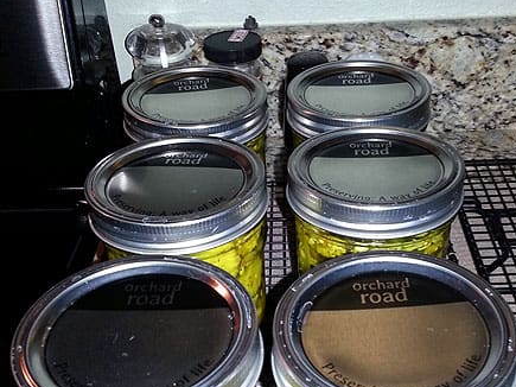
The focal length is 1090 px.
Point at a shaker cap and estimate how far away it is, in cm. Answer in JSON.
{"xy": [159, 43], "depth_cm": 69.9}
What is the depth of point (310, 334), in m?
0.466
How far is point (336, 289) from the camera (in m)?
0.487
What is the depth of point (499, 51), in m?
0.737
